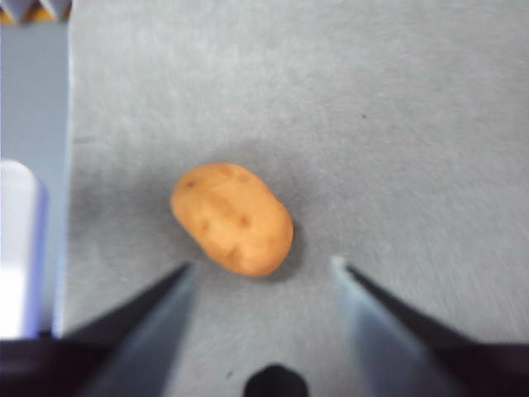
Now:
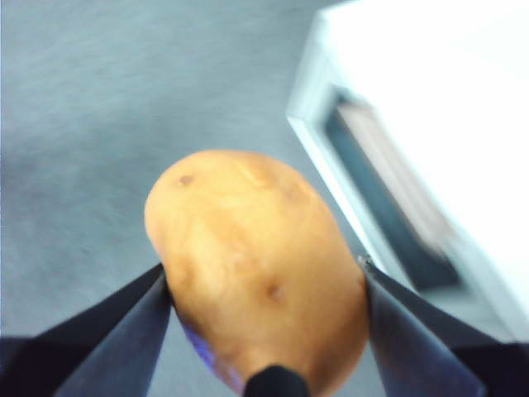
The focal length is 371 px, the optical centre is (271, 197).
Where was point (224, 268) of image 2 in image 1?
moved
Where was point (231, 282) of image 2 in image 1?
moved
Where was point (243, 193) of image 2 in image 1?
moved
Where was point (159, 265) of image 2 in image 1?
on the gripper
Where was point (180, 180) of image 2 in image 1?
moved
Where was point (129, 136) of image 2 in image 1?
[343, 202]
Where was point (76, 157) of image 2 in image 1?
hidden
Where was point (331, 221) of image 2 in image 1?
moved
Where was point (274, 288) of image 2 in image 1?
moved
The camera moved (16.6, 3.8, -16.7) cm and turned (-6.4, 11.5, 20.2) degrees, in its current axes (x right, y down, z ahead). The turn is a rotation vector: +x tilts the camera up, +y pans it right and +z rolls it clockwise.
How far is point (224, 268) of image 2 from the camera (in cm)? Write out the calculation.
Same point in image 1: it moved, so can't triangulate
Depth ≈ 9.0 cm
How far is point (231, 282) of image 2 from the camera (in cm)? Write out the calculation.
Same point in image 1: it moved, so can't triangulate
Depth ≈ 8.8 cm
